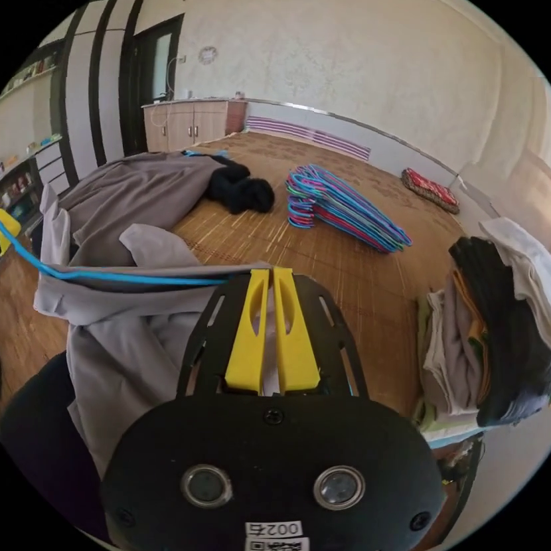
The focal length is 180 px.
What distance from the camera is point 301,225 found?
524 millimetres

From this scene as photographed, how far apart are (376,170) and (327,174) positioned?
136.5cm

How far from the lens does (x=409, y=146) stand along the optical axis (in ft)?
4.531

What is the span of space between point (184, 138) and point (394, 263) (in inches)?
91.88

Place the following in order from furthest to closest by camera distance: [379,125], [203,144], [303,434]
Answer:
[379,125] → [203,144] → [303,434]

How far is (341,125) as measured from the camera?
1.496 m

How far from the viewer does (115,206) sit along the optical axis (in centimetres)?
40.9

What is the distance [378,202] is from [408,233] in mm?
269

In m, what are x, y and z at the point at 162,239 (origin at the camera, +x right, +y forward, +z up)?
(-0.245, 0.355, 0.077)

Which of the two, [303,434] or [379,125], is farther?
[379,125]

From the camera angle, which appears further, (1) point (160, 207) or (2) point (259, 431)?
(1) point (160, 207)

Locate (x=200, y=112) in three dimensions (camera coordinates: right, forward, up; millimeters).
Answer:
(-779, 1359, 1669)

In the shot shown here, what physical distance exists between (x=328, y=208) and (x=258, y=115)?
198.6cm

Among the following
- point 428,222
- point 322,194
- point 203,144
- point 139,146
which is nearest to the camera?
point 322,194

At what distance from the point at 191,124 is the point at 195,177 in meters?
1.751

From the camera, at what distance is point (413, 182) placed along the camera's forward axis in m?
1.332

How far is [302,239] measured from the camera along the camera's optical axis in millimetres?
495

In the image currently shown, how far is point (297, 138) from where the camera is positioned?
5.541 feet

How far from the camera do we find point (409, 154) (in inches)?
56.44

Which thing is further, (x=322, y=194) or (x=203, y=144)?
(x=203, y=144)

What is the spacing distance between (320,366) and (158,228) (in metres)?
0.433

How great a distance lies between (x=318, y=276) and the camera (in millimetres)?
413

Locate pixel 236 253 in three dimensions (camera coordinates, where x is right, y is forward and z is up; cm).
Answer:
(-8.7, 40.7, 4.8)
